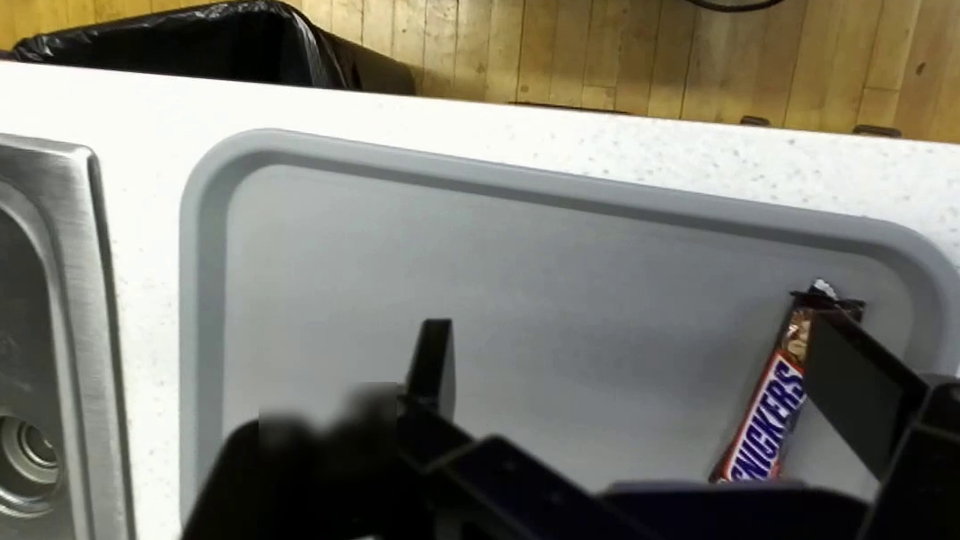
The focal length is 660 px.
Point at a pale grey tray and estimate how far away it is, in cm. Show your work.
Location: (611, 285)
Endpoints: (181, 325), (959, 277)
Size in the image = √((959 − 181)² + (325 − 277)²) = 779 px
True size ≈ 41.2 cm
Depth = focal length × true size ÷ size in the image = 660 × 41.2 ÷ 779 = 34.9 cm
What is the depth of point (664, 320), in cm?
35.5
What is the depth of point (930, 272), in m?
0.316
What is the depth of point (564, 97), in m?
1.183
